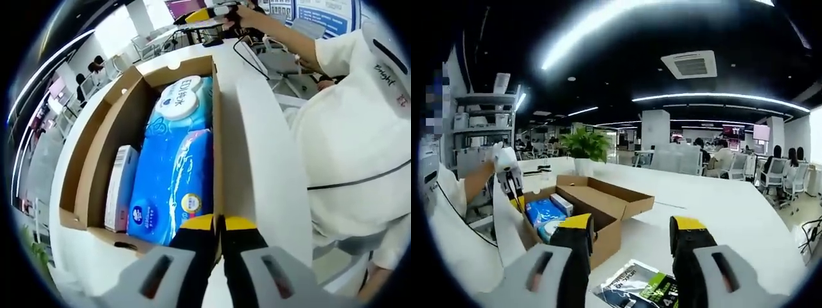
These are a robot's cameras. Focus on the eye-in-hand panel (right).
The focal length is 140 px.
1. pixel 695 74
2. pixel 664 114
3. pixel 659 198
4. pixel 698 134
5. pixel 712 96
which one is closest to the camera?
pixel 659 198

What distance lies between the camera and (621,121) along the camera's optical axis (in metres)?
5.29

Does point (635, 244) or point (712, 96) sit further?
point (712, 96)

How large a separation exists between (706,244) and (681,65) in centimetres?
276.1

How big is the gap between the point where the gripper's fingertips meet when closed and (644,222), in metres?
0.30

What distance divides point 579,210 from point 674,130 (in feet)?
17.98

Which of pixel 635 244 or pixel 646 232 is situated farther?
pixel 646 232

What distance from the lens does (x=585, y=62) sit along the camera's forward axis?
7.366 feet

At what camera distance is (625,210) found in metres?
0.26

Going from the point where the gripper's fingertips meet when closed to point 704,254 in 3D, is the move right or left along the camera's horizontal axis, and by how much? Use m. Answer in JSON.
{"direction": "right", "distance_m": 0.030}

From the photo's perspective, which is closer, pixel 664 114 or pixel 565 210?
pixel 565 210

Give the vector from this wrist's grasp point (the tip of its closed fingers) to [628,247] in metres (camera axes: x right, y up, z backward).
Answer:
(-0.006, -0.163, -0.141)

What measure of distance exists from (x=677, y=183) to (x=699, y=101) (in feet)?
14.52

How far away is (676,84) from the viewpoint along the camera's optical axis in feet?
9.84

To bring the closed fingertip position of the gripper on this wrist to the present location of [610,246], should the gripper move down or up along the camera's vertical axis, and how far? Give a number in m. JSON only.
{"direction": "down", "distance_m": 0.132}

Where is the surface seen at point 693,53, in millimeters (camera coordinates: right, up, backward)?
(1089, 1666, -1528)

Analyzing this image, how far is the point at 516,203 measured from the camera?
0.27 meters

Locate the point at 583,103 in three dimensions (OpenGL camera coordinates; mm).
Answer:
(-1678, 2034, -4750)

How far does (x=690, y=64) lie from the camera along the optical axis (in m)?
1.86

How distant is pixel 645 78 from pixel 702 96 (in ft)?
6.70

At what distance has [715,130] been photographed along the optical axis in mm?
4481

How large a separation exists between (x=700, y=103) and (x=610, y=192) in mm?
5000

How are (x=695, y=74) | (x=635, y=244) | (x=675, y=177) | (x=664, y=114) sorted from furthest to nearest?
(x=664, y=114) → (x=695, y=74) → (x=675, y=177) → (x=635, y=244)

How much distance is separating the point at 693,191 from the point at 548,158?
1763mm

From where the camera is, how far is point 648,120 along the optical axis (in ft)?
18.27

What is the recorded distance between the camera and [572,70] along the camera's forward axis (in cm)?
254.4

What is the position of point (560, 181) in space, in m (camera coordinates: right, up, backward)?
(-0.240, -0.090, -0.439)
